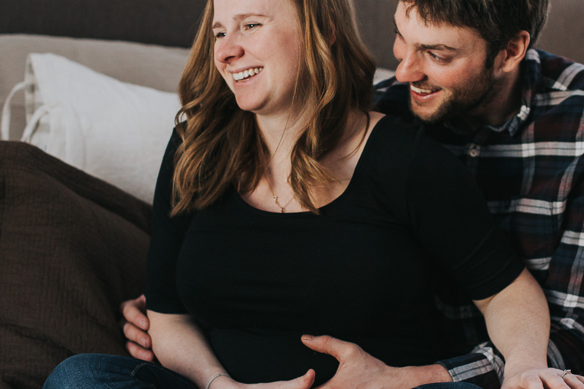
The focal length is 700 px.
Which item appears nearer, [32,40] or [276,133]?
[276,133]

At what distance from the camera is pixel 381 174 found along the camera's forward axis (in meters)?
1.05

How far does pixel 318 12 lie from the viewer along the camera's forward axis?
3.57 feet

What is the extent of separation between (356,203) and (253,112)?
23cm

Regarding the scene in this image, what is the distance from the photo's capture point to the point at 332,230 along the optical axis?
1035mm

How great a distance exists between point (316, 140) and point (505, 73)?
38 cm

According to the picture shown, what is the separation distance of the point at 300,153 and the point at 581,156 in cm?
48

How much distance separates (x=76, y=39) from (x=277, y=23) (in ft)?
2.86

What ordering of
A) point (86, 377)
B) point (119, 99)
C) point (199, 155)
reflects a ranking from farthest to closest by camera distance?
point (119, 99) > point (199, 155) > point (86, 377)

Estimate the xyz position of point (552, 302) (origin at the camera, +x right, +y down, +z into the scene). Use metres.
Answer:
(0.43, 0.18, 1.13)

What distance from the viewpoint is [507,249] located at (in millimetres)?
1054

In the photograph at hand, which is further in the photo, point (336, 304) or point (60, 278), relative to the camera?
point (60, 278)

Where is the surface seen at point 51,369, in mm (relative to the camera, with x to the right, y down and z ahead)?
(-379, 276, 1127)

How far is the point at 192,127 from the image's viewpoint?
1.17 meters

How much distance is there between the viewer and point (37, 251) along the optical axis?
1.19 m

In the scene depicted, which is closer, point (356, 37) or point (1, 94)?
point (356, 37)

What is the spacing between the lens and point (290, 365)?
3.34ft

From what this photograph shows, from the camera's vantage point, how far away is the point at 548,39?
80.3 inches

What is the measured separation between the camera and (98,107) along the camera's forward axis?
4.75 ft

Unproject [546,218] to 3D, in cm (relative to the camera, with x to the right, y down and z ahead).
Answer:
(43, 4, 116)

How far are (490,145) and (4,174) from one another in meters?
0.83

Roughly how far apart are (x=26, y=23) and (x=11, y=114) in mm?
384

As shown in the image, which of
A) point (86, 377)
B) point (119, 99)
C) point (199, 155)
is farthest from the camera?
point (119, 99)
